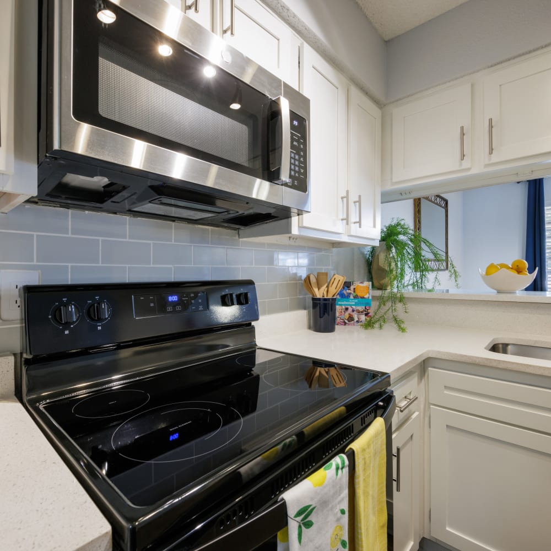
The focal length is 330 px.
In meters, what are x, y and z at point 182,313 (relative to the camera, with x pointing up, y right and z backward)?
(-0.12, -0.30, -1.07)

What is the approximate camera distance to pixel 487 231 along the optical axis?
4.05 meters

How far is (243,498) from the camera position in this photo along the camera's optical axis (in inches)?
19.5

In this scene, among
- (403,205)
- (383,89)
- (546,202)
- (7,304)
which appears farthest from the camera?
(546,202)

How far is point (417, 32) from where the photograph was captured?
1.87 m

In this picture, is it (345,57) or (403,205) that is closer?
(345,57)

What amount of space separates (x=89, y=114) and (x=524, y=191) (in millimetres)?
4549

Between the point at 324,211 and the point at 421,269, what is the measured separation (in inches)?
34.7

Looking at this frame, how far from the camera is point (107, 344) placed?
2.94 ft

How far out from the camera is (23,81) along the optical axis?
0.60 meters

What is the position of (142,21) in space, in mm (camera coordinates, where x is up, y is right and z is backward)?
(539, -282, -699)

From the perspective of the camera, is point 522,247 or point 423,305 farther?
point 522,247

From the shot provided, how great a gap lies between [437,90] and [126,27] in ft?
5.59

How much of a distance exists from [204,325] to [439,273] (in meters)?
2.89

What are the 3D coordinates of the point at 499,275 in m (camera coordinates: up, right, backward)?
(0.00, 1.18, -1.73)

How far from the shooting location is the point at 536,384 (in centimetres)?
111

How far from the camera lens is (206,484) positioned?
46 cm

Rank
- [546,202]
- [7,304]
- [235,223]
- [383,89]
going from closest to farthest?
[7,304] < [235,223] < [383,89] < [546,202]

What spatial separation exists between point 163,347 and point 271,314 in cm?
63

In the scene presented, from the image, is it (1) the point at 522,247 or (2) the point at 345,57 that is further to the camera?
(1) the point at 522,247

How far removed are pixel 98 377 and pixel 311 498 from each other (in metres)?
0.62

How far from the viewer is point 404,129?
6.21ft

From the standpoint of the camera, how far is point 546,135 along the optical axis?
1.47m
